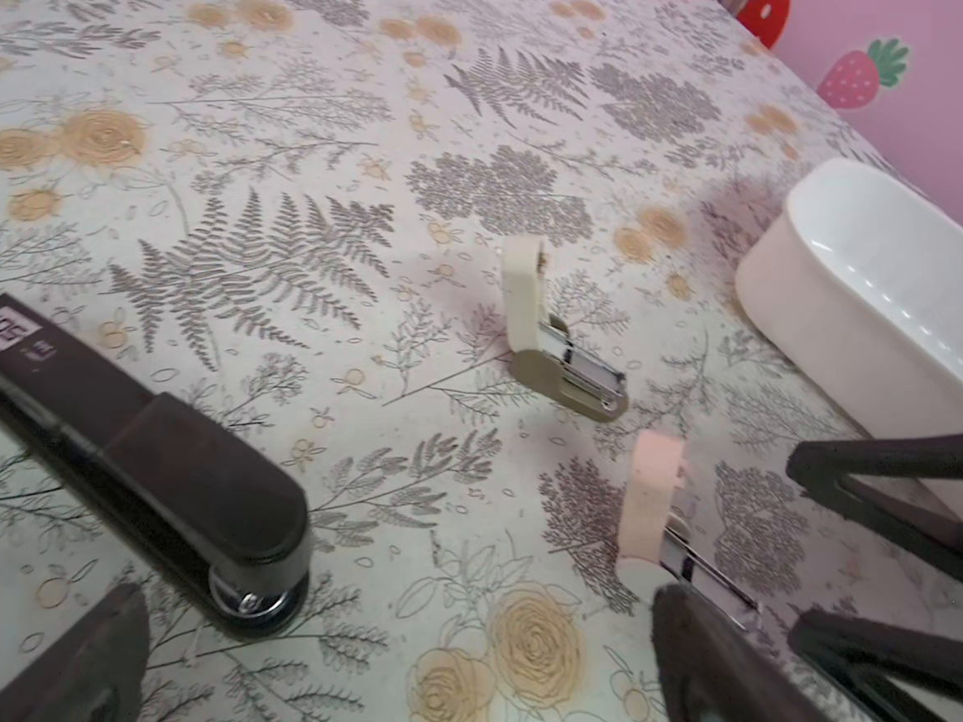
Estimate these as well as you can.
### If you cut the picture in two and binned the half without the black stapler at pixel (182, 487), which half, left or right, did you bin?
right

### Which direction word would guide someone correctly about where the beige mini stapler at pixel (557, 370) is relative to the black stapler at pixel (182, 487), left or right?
right

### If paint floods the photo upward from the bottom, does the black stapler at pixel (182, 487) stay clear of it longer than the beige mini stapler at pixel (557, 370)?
no

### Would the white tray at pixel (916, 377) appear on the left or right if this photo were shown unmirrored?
right

